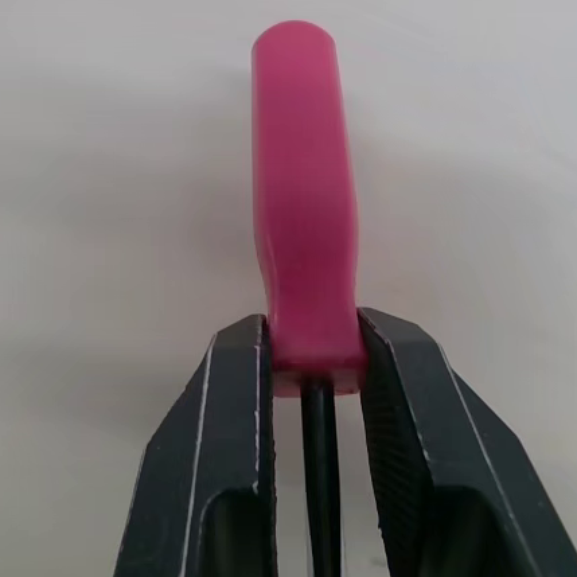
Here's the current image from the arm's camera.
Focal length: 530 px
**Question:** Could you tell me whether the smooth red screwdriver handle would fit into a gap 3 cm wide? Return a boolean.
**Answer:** true

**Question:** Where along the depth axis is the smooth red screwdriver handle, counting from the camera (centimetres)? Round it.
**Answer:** 10 cm, roughly.

